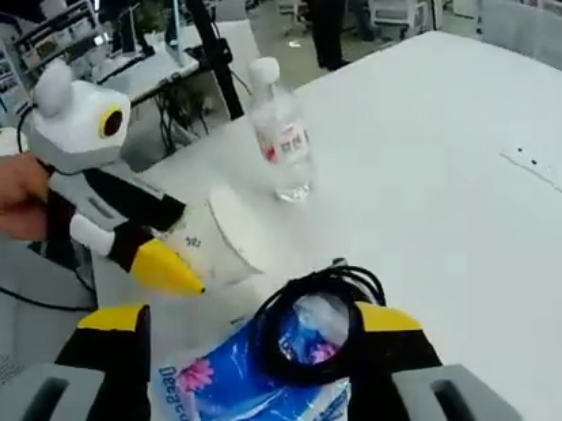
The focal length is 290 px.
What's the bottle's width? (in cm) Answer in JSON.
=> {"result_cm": 5.1}
